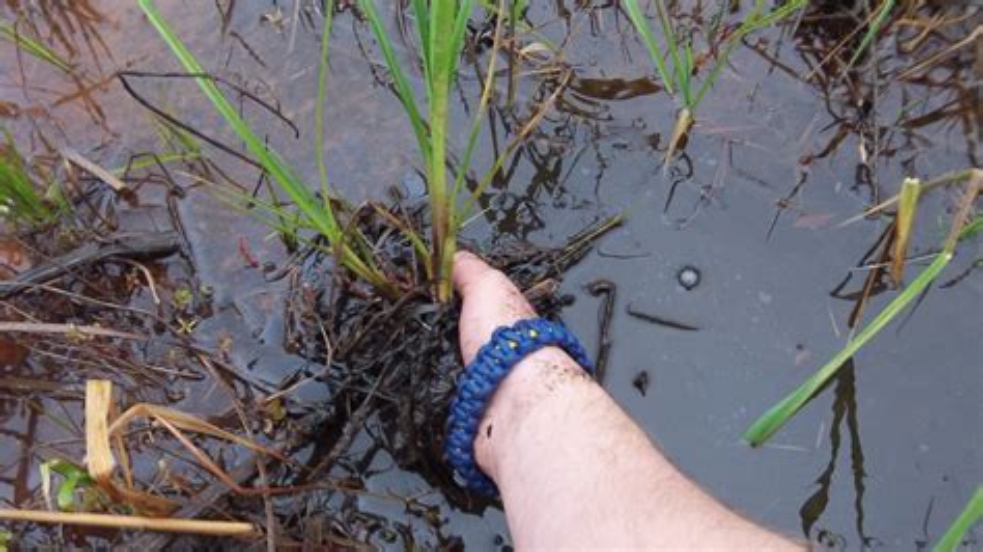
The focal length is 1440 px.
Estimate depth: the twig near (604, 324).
approx. 859 mm

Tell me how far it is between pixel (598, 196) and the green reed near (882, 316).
approx. 234 mm

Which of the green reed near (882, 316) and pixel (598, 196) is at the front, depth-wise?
the green reed near (882, 316)

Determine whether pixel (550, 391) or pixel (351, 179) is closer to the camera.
pixel (550, 391)

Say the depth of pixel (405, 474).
approx. 827 mm

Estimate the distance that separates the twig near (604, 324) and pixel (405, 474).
approx. 148 mm

